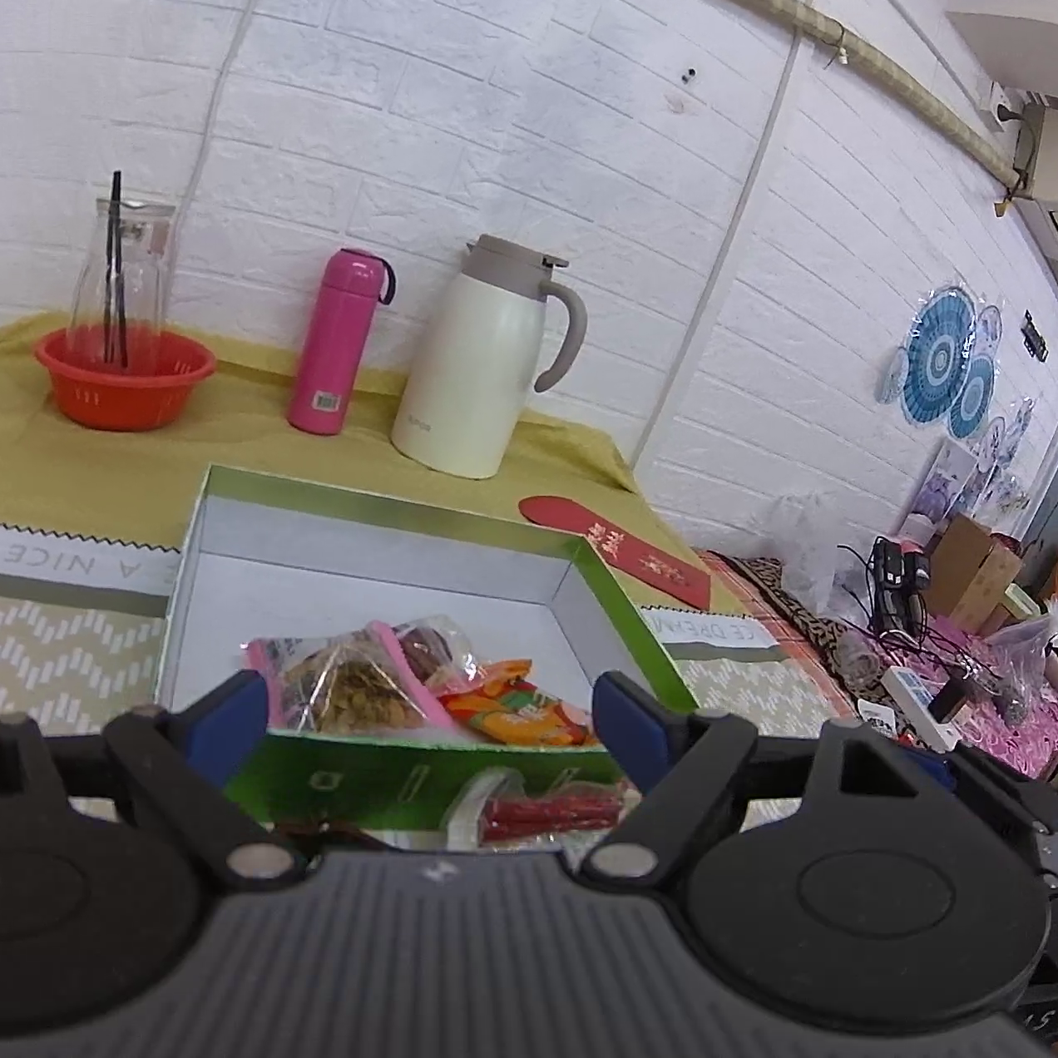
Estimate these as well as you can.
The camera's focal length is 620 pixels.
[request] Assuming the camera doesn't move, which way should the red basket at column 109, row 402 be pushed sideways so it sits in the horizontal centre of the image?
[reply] right
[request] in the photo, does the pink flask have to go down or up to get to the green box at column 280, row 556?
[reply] down
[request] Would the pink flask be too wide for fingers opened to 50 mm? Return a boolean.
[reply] True
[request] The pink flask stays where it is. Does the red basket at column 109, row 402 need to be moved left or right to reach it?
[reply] right
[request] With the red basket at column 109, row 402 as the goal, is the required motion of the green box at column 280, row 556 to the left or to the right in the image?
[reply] left
